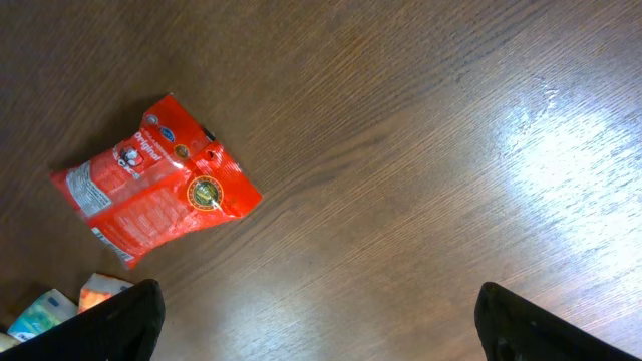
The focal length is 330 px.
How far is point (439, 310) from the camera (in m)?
0.32
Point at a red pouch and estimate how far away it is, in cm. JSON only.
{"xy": [164, 187], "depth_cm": 25.5}
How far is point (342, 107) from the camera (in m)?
0.25
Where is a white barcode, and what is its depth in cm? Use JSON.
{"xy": [123, 255], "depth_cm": 29.3}
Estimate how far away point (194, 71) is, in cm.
25.3
